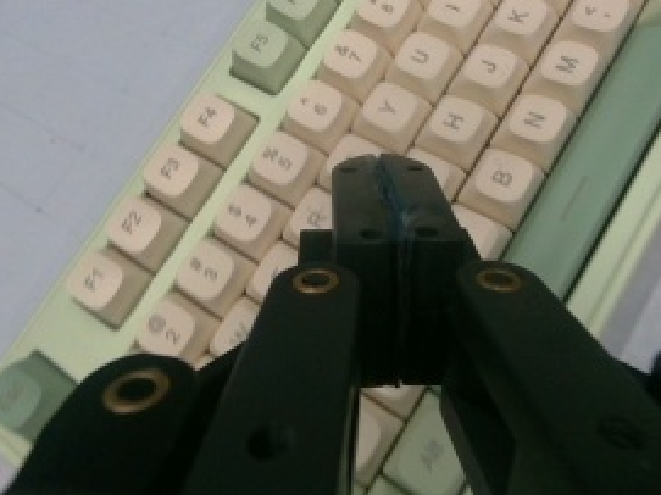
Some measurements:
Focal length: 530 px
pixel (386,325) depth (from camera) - 3.7 in
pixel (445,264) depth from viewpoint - 3.5 in
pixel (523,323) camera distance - 2.8 in
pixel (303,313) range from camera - 2.9 in
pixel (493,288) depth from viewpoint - 3.1 in
